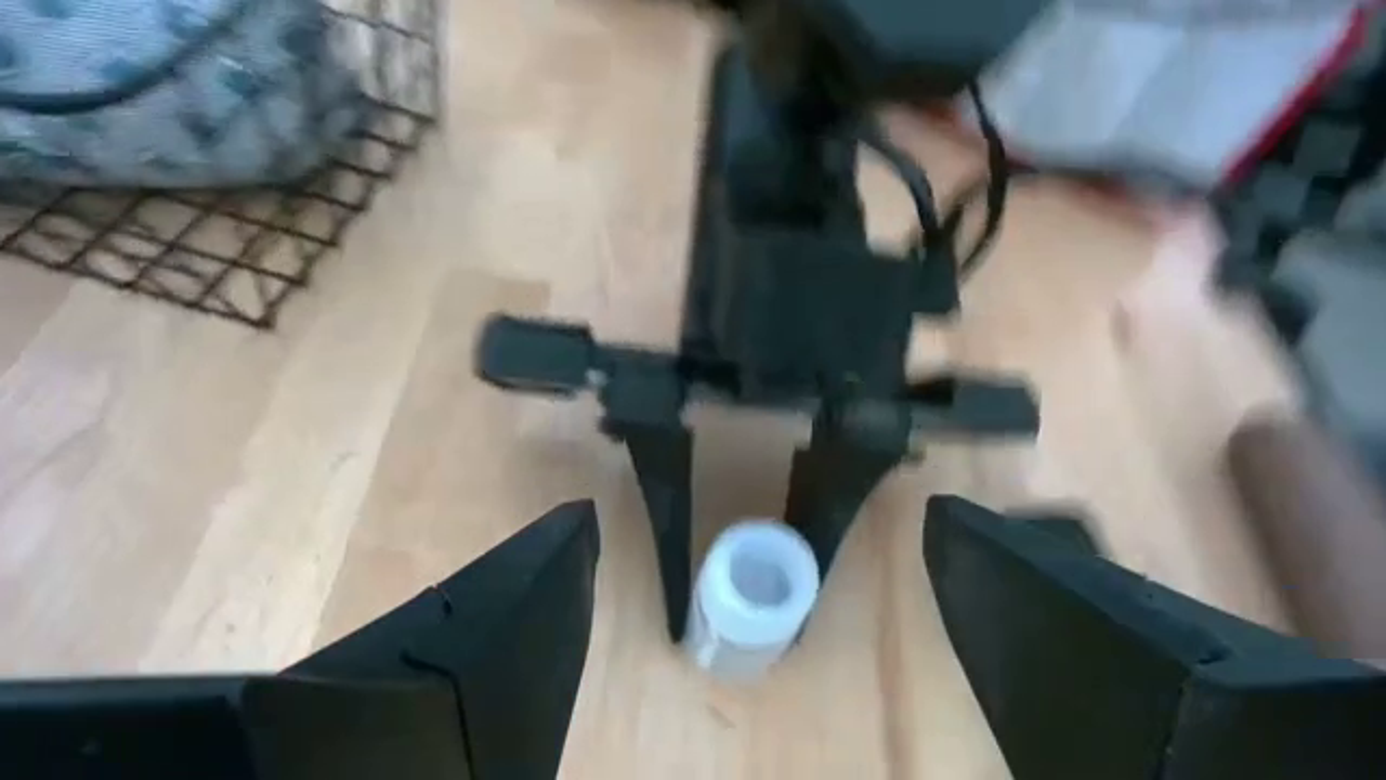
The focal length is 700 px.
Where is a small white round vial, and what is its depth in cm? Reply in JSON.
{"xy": [759, 577], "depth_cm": 19.3}
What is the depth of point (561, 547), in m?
0.09
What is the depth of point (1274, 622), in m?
0.27
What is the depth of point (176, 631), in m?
0.21
